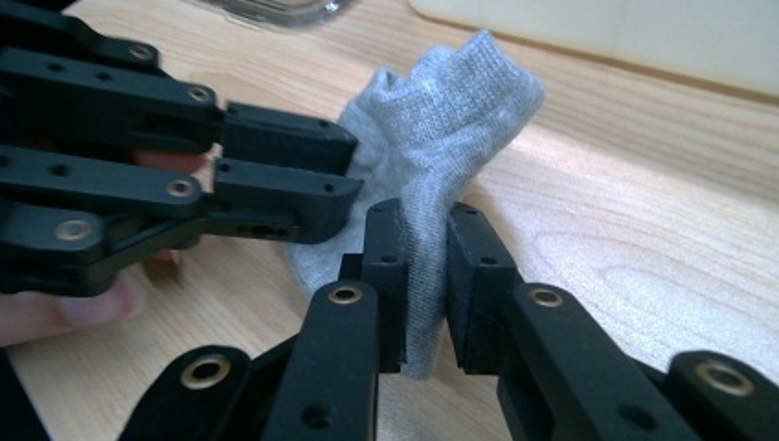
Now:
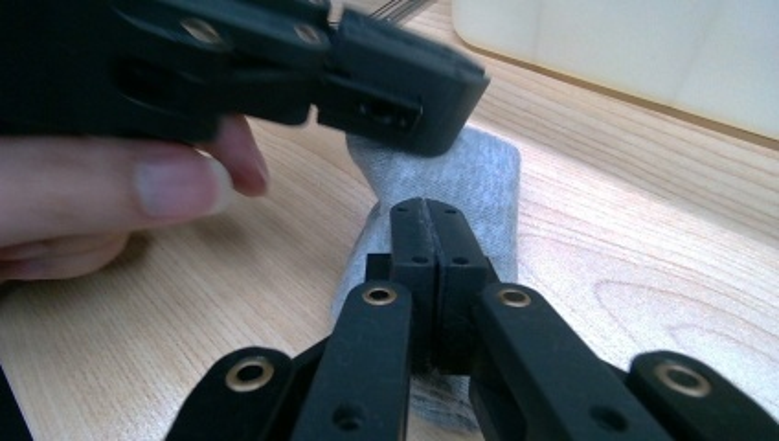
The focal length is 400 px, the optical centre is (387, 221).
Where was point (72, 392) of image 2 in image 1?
[67, 374]
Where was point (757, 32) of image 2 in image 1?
out of view
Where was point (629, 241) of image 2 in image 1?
[568, 194]
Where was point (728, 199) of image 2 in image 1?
[664, 144]
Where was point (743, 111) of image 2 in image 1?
[677, 56]
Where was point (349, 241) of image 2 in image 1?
hidden
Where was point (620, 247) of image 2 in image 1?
[559, 200]
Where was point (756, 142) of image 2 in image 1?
[694, 86]
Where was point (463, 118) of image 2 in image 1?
moved
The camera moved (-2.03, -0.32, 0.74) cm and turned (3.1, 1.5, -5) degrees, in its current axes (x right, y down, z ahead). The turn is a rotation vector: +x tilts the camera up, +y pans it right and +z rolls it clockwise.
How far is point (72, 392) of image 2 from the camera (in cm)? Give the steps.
Match in image 1: (67, 374)
Lens distortion: small
With the camera's turn undone = (67, 374) rotated by (-3.1, -1.5, 5) degrees = (29, 373)
Shift in x = 29 - 72 = -43 px
Pixels from centre = 29 - 387 = -358 px
Depth = (focal length * move right - pixels from centre * move ahead) / shift = (400 * (-2.03) - (-358) * 0.74) / (-43) = (-812 - (-264.92)) / (-43) = -547.08 / (-43) = 12.7 cm
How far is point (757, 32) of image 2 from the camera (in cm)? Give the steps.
Match in image 1: out of view, so can't triangulate
Depth by eye: about 11.8 cm
